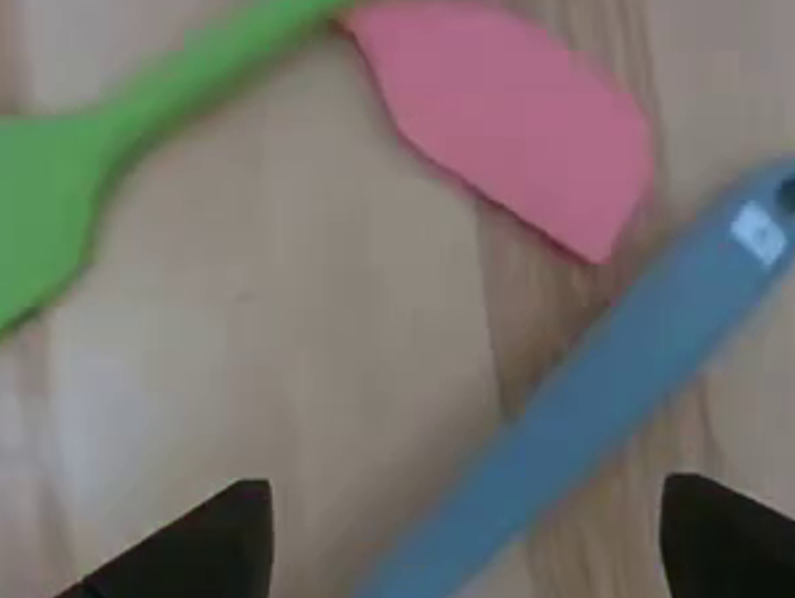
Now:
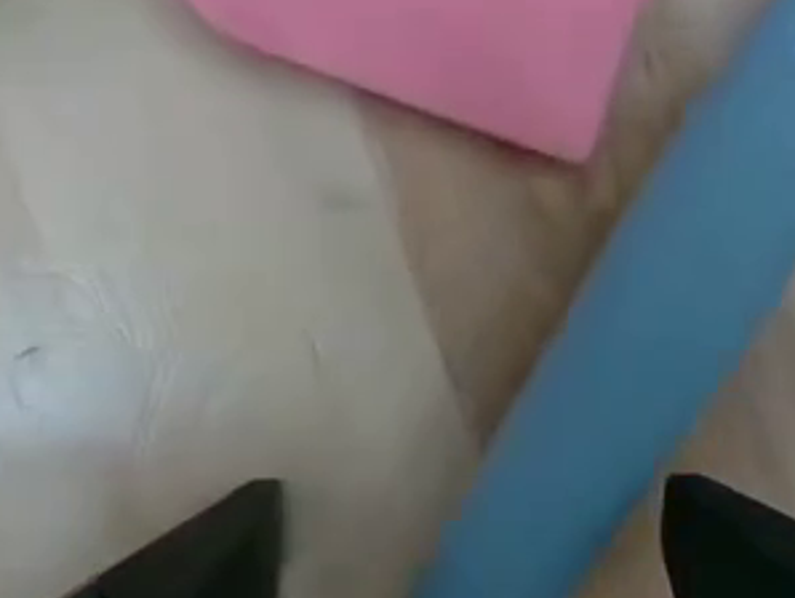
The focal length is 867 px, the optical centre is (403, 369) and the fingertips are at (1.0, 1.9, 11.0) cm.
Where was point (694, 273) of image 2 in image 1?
[652, 339]
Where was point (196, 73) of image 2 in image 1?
[386, 160]
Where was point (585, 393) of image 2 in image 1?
[576, 395]
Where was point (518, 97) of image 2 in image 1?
[568, 218]
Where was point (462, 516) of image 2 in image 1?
[478, 460]
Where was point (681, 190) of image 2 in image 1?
[653, 290]
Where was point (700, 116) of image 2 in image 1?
[670, 255]
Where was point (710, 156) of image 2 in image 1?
[673, 274]
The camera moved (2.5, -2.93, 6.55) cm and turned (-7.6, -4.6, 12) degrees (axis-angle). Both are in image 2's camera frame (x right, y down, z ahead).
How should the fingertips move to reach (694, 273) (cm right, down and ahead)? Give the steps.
In image 1: (652, 339)
Lens distortion: small
With the camera's turn undone = (652, 339) rotated by (7.6, 4.6, -12) degrees = (709, 160)
Parallax in y = 160 − 273 = -113 px
Pixels from centre = 160 − 369 = -209 px
Depth = (focal length × move down − pixels from centre × move ahead) / parallax = (867 × (-2.93) − (-209) × 6.55) / (-113) = (-2540.31 − (-1368.95)) / (-113) = -1171.36 / (-113) = 10.4 cm
Right of the camera = (x − centre x) × depth / focal length = (694 − 403) × 10.4 / 867 = 3.5 cm
Down from the camera = (y − centre y) × depth / focal length = (273 − 369) × 10.4 / 867 = -1.2 cm
Offset = (right, down, depth) − fingertips = (3.5, -1.2, 10.4) − (1.0, 1.9, 11.0) = (2.5, -3.1, -0.6) cm
Between the fingers? no
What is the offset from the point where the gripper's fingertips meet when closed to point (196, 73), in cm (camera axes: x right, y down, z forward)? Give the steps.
In image 1: (386, 160)
Lens distortion: small
With the camera's turn undone = (386, 160) rotated by (7.6, 4.6, -12) degrees = (399, 36)
Parallax in x = 399 − 196 = 203 px
Pixels from centre = 399 − 403 = -4 px
Depth = (focal length × move right − pixels from centre × move ahead) / parallax = (867 × 2.5 − (-4) × 6.55) / 203 = (2167.5 − (-26.2)) / 203 = 2193.7 / 203 = 10.8 cm
Right of the camera = (x − centre x) × depth / focal length = (196 − 403) × 10.8 / 867 = -2.6 cm
Down from the camera = (y − centre y) × depth / focal length = (73 − 369) × 10.8 / 867 = -3.7 cm
Offset = (right, down, depth) − fingertips = (-2.6, -3.7, 10.8) − (1.0, 1.9, 11.0) = (-3.6, -5.6, -0.2) cm
Between the fingers? no
